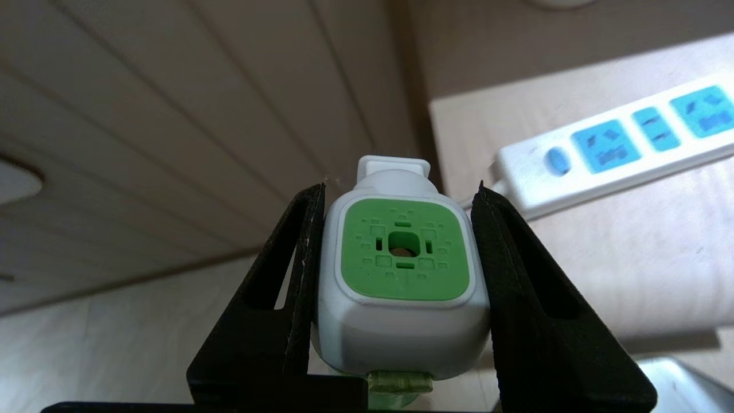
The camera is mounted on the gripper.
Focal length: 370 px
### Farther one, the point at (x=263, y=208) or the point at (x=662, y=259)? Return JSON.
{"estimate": "point at (x=263, y=208)"}

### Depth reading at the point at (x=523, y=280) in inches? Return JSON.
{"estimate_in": 2.9}

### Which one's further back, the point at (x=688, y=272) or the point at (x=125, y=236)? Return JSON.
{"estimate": "point at (x=125, y=236)"}

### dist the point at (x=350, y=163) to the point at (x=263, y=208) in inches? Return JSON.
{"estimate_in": 9.0}

